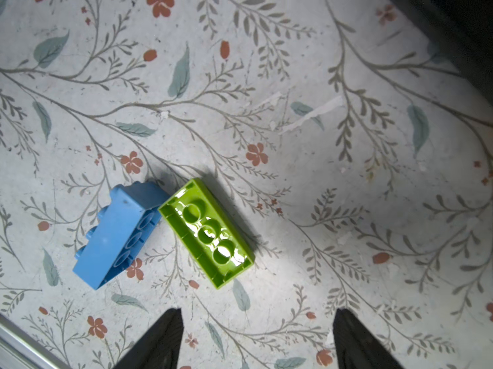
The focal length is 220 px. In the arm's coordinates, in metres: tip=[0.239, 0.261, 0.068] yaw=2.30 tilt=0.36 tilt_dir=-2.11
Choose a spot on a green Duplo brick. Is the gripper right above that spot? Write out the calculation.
Green Duplo brick: at (206, 232)
Going straight down, the gripper lands at: (271, 261)
Error right in the image ≈ -0.044 m
Error up in the image ≈ 0.020 m
Image right, in the arm's axes = (cos(yaw), sin(yaw)) = (cos(2.30), sin(2.30)) = (-0.666, 0.746)
Image up, in the arm's axes = (-sin(yaw), cos(yaw)) = (-0.746, -0.666)
Move = error right × image right + error up × image up = -0.044 × (-0.666, 0.746) + 0.020 × (-0.746, -0.666) = (0.014, -0.046) m
Goal = tip + move = (0.239, 0.261) + (0.014, -0.046) = (0.253, 0.215) m
Length of the move = √(0.014² + (-0.046)²) = 0.048 m
Lined up (within 0.02 m)? 0.048 ≥ 0.02, so no
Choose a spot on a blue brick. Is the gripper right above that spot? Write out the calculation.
Blue brick: at (117, 237)
Going straight down, the gripper lands at: (271, 261)
Error right in the image ≈ -0.089 m
Error up in the image ≈ 0.022 m
Image right, in the arm's axes = (cos(yaw), sin(yaw)) = (cos(2.30), sin(2.30)) = (-0.666, 0.746)
Image up, in the arm's axes = (-sin(yaw), cos(yaw)) = (-0.746, -0.666)
Move = error right × image right + error up × image up = -0.089 × (-0.666, 0.746) + 0.022 × (-0.746, -0.666) = (0.043, -0.081) m
Goal = tip + move = (0.239, 0.261) + (0.043, -0.081) = (0.282, 0.180) m
Length of the move = √(0.043² + (-0.081)²) = 0.092 m
Lined up (within 0.02 m)? 0.092 ≥ 0.02, so no
